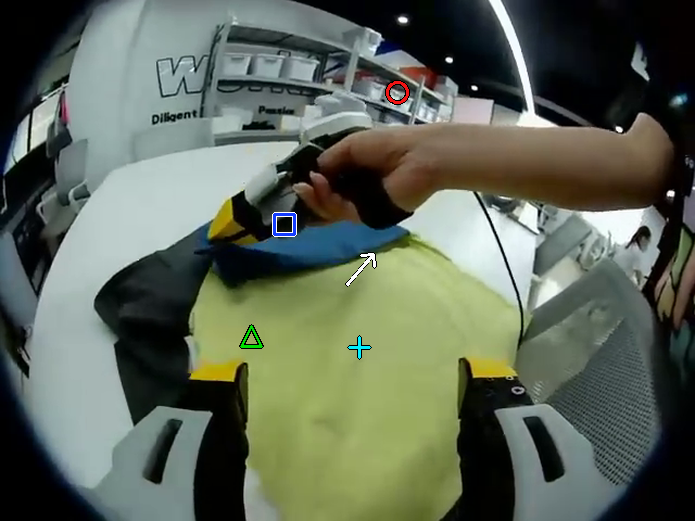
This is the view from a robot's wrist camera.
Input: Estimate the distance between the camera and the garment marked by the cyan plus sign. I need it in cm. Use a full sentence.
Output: From the lens, the garment marked by the cyan plus sign is about 19.0 cm away.
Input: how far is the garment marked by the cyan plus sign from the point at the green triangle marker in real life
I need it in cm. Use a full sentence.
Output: The real-world distance between the point at the green triangle marker and the garment marked by the cyan plus sign is approximately 9.3 cm.
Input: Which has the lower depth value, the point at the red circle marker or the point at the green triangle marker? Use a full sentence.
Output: When the point at the red circle marker and the point at the green triangle marker are compared by distance to the camera, the closer is the point at the green triangle marker.
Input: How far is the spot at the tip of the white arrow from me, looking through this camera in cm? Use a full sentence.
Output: The camera sees the spot at the tip of the white arrow at a depth of 31.8 cm.
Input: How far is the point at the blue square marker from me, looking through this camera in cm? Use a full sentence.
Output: Seen from the camera, the point at the blue square marker lies at a depth of 19.0 cm.
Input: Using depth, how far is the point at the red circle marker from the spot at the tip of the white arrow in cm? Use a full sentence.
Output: Between the point at the red circle marker and the spot at the tip of the white arrow, the distance is 345.3 cm.
